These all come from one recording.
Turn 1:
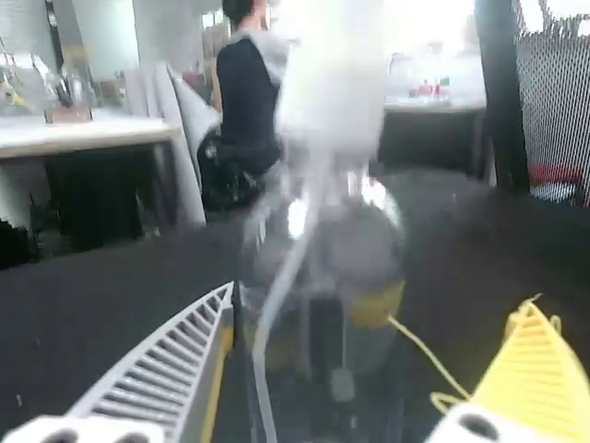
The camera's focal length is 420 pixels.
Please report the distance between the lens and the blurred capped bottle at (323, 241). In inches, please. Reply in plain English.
About 4.0 inches.

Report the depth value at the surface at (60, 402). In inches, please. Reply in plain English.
It's about 6.9 inches away.

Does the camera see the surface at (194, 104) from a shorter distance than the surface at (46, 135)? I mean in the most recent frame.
No.

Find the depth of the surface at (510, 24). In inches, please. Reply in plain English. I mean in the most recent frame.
14.5 inches or so.

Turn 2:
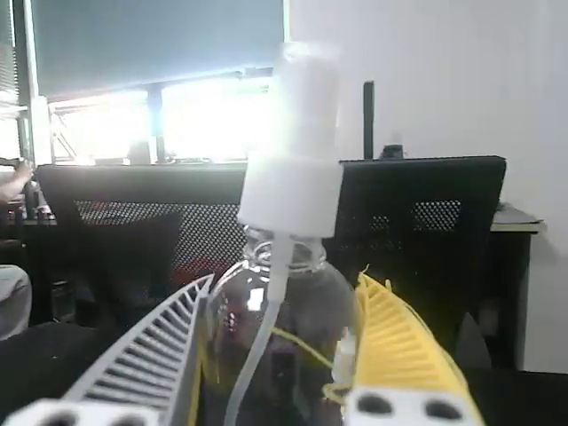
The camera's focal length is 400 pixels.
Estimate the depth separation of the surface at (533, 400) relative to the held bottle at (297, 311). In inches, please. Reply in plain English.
Looks like 10.1 inches.

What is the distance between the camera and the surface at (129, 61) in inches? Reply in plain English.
It's roughly 97.7 inches from the lens.

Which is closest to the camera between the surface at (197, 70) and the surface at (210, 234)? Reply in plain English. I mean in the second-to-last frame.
That's the surface at (210, 234).

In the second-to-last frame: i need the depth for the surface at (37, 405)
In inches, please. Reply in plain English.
Depth: 6.8 inches.

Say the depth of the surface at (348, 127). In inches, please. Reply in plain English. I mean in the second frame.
Around 84.6 inches.

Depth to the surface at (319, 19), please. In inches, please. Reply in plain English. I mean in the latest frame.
Its depth is about 83.7 inches.

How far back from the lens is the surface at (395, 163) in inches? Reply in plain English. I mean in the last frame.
14.4 inches from the camera.

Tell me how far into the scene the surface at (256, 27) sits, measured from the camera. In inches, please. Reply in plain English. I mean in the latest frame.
Depth: 87.2 inches.

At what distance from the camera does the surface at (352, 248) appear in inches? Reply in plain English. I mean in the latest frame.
Looks like 16.2 inches.

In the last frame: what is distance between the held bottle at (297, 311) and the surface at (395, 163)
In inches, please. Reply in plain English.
Estimated: 11.6 inches.

